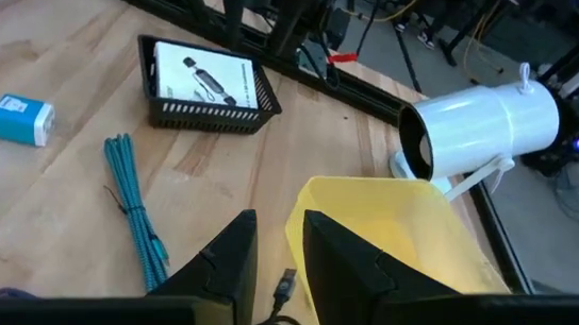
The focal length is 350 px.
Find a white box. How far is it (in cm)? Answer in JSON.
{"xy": [202, 75], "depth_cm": 38.9}
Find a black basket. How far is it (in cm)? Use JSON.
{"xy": [174, 113], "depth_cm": 36.4}
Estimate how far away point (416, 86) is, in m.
3.16
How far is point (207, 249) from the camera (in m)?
0.08
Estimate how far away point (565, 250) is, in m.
2.21
